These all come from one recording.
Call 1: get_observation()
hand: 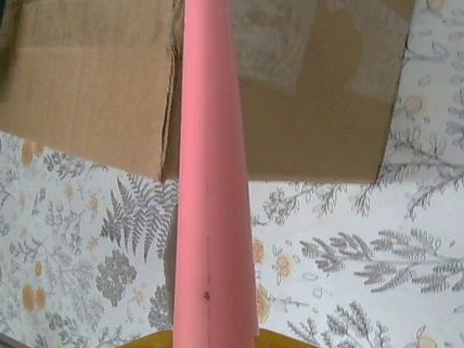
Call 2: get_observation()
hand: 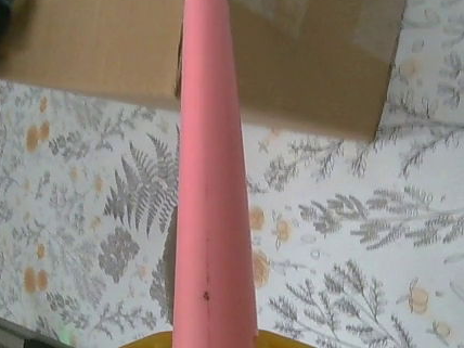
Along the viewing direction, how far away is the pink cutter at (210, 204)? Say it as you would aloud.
Seventy-two millimetres
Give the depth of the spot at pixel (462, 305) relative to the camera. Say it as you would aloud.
Two hundred thirty millimetres
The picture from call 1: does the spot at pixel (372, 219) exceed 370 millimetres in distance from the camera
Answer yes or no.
No
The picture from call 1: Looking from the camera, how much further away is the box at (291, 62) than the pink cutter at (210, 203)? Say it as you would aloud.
One hundred five millimetres
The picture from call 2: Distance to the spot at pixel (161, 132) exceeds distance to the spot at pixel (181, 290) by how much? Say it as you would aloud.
Three hundred thirty-seven millimetres
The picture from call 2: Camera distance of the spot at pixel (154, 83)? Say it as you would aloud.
One hundred fifty-one millimetres
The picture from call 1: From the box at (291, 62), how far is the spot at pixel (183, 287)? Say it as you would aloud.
One hundred twenty-nine millimetres
